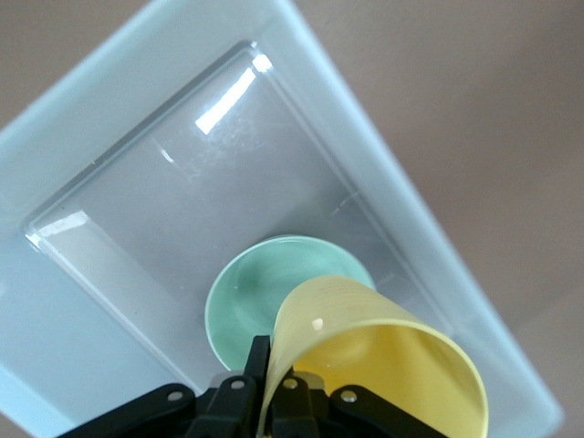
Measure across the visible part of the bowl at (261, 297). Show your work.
Actual size ≈ 12.1 cm
Edge pixels: (206, 331), (344, 249)
Apparent size = √((344 − 206)² + (331 − 249)²) = 161 px
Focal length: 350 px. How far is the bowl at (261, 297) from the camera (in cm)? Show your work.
Depth = focal length × actual size ÷ apparent size = 350 × 12.1 ÷ 161 = 26.3 cm
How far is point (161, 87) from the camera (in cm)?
22.3
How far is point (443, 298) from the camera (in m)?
0.300
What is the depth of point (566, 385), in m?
0.338
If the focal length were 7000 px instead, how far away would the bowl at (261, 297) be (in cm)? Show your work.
Depth = focal length × actual size ÷ apparent size = 7000 × 12.1 ÷ 161 = 526.1 cm
